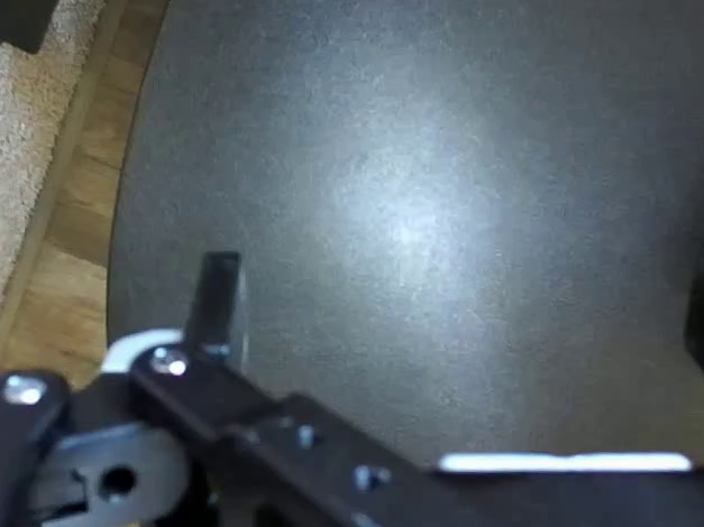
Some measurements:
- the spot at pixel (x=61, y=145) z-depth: 52 in
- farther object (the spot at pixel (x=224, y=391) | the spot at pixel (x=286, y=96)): The spot at pixel (x=286, y=96)
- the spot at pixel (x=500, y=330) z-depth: 17 in
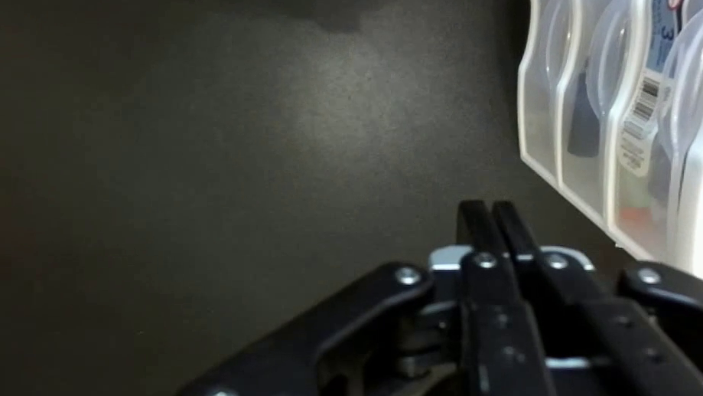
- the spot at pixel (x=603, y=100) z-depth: 10 in
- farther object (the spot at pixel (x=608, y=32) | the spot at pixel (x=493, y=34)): The spot at pixel (x=493, y=34)
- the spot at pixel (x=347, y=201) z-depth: 15 in
